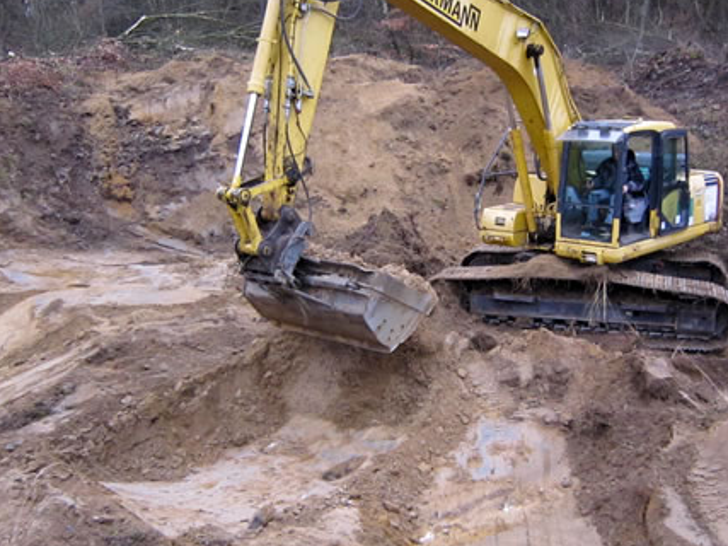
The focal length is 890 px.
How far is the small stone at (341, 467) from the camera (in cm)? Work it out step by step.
Endpoints: (322, 479), (367, 457)
Real span: about 35.2 cm
Span in the image = sqrt((367 - 322)^2 + (479 - 457)^2) = 50 px
Depth = focal length * real span / span in the image = 890 * 35.2 / 50 = 626.6 cm
